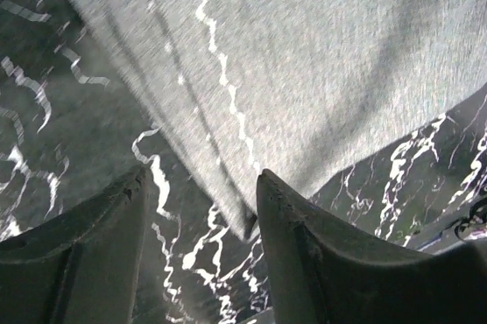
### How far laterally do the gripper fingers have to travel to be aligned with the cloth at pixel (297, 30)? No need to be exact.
Right 2 inches

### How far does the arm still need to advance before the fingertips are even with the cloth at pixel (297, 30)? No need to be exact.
4 inches

